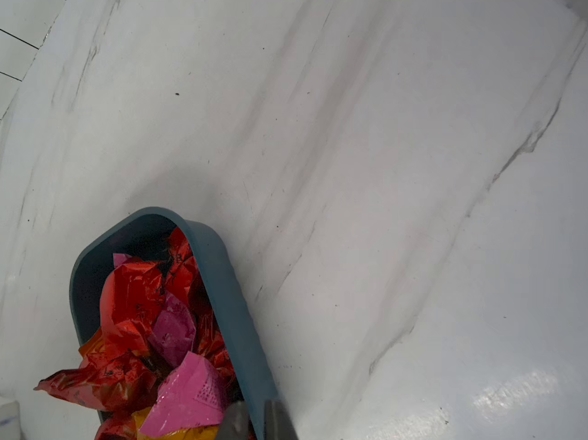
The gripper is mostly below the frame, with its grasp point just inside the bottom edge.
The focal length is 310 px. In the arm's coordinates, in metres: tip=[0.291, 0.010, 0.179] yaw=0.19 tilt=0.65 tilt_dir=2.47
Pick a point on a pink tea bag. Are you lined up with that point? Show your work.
Pink tea bag: at (189, 405)
Where the gripper would land if it went straight down: (351, 317)
Offset right in the picture ≈ -0.087 m
Offset up in the picture ≈ -0.046 m
Picture right, in the arm's axes = (cos(yaw), sin(yaw)) = (cos(0.19), sin(0.19)) = (0.982, 0.189)
Picture up, in the arm's axes = (-sin(yaw), cos(yaw)) = (-0.189, 0.982)
Move = offset right × picture right + offset up × picture up = -0.087 × (0.982, 0.189) + (-0.046) × (-0.189, 0.982) = (-0.077, -0.062) m
Goal = tip + move = (0.291, 0.010) + (-0.077, -0.062) = (0.214, -0.052) m
Length of the move = √((-0.077)² + (-0.062)²) = 0.099 m
Lined up (within 0.02 m)? 0.099 ≥ 0.02, so no
